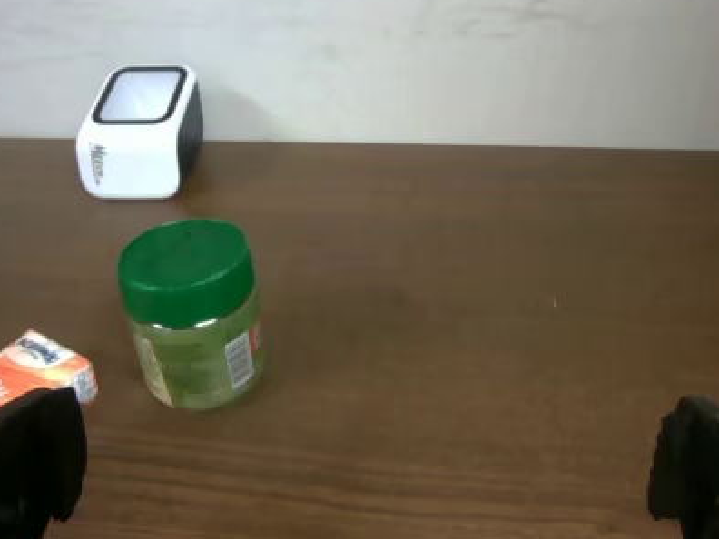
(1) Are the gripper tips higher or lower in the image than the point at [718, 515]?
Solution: higher
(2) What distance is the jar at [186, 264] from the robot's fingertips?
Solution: 213 millimetres
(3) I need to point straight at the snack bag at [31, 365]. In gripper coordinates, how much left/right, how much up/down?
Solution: left: 172 millimetres and down: 129 millimetres
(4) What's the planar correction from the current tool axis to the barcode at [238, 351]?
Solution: left: 64 millimetres and down: 122 millimetres
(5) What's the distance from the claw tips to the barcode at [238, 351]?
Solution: 222 millimetres
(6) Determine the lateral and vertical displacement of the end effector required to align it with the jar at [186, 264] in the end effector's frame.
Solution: left: 87 millimetres and down: 73 millimetres
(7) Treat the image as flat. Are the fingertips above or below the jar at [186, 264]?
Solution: below
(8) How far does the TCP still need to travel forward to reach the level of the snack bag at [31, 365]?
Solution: 170 millimetres
